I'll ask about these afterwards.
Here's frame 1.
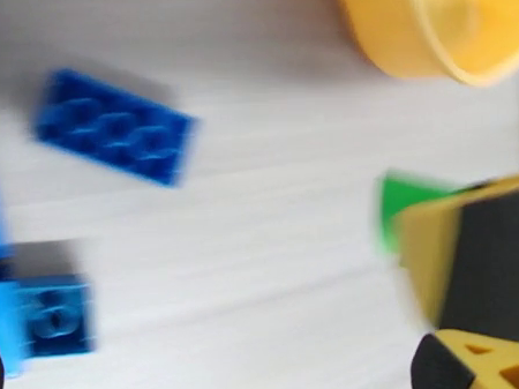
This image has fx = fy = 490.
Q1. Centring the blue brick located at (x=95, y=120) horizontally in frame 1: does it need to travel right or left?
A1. right

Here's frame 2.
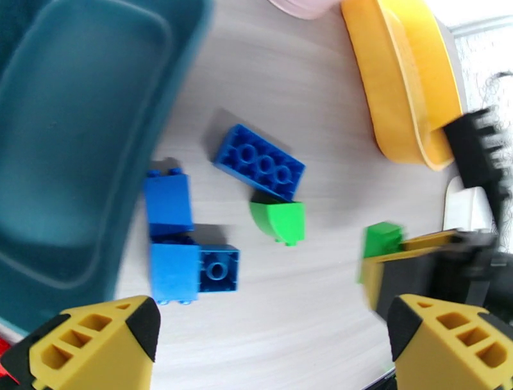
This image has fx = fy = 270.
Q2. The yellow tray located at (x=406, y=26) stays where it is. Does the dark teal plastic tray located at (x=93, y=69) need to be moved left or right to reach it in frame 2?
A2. right

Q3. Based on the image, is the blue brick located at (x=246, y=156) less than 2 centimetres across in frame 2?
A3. no

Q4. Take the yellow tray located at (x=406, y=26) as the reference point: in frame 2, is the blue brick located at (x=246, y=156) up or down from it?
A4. down

